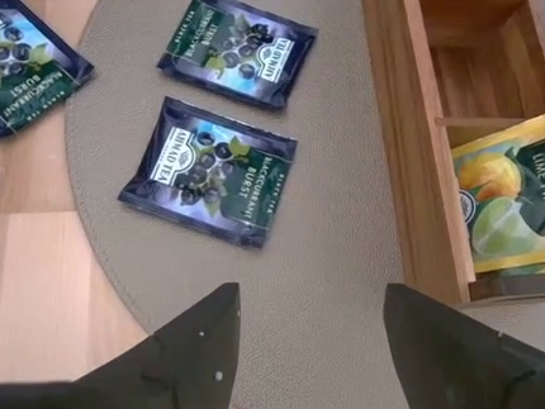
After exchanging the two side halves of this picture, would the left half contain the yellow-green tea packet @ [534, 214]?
Yes
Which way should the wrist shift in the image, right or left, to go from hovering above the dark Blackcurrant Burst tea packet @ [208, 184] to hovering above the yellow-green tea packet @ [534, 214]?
Right
